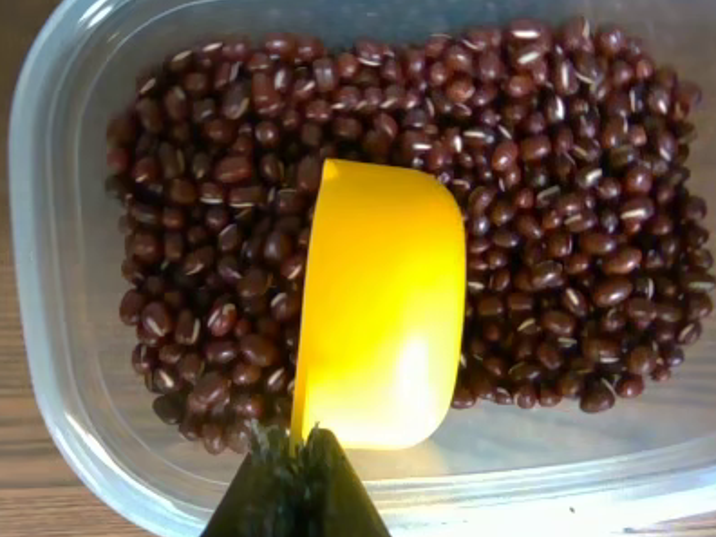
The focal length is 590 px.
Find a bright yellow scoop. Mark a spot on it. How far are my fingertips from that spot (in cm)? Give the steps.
Where the fingertips would meet: pixel (303, 457), depth ≈ 9.5 cm
Bright yellow scoop: pixel (378, 349), depth ≈ 10.8 cm
Ahead = object depth - fingertip depth = 10.8 - 9.5 = 1.3 cm
Right of the fingertips ≈ 1.4 cm
Down from the fingertips ≈ -1.5 cm
Total distance = sqrt(ahead^2 + right^2 + down^2) = sqrt(1.3^2 + 1.4^2 + (-1.5)^2) = 2.4 cm
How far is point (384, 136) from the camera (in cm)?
14.0
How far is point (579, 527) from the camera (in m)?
0.186
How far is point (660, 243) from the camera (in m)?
0.140
